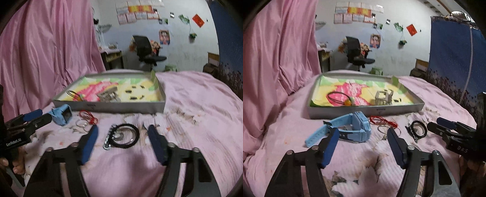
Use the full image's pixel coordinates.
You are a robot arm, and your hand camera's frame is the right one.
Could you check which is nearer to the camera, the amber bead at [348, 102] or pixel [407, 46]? Looking at the amber bead at [348, 102] and pixel [407, 46], what sits nearer the lens is the amber bead at [348, 102].
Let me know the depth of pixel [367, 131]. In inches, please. Pixel [367, 131] is at a depth of 5.5 inches.
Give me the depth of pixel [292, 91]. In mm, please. The camera is separated from pixel [292, 91] by 495 millimetres.
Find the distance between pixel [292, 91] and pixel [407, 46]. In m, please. distance from pixel [292, 91] to pixel [407, 46] is roughly 2.788 metres
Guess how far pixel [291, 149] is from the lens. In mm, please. The distance from the camera to pixel [291, 149] is 104 millimetres.
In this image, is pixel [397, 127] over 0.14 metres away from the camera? Yes
